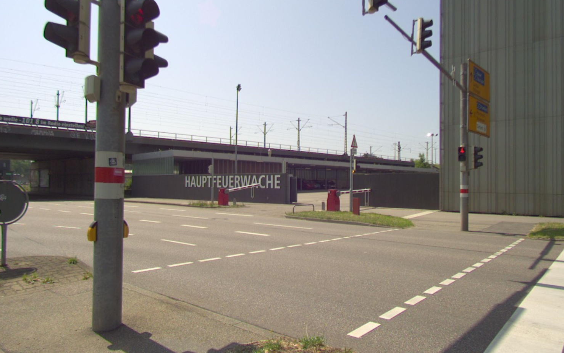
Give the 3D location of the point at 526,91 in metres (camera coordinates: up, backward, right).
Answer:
(4.16, -19.79, 12.31)

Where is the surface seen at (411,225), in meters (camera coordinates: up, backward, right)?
(-1.98, -16.05, 5.35)

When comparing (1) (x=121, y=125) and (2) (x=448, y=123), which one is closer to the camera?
(1) (x=121, y=125)

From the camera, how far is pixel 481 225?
16553mm

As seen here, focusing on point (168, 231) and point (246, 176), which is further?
point (246, 176)

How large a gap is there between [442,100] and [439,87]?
0.73 metres

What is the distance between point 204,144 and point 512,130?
133ft

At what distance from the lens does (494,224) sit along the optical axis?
16602 mm

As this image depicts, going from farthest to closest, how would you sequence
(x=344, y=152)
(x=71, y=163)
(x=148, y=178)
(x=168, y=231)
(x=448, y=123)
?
(x=344, y=152) → (x=71, y=163) → (x=148, y=178) → (x=448, y=123) → (x=168, y=231)

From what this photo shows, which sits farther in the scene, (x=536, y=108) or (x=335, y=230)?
(x=536, y=108)

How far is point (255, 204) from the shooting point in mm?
31109

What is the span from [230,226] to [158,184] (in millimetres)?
27723

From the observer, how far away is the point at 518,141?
1994 cm

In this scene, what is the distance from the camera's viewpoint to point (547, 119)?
19226mm

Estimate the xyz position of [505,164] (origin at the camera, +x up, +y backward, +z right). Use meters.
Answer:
(0.60, -20.28, 11.57)

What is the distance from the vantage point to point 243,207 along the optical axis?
27055 millimetres

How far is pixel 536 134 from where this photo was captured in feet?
64.0

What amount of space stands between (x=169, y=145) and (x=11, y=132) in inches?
675

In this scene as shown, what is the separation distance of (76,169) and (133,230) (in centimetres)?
4470

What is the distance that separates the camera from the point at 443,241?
11457 millimetres

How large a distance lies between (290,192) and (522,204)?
15258 mm

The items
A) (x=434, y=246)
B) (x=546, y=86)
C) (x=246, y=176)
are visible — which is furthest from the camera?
(x=246, y=176)

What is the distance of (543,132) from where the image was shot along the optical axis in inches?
760
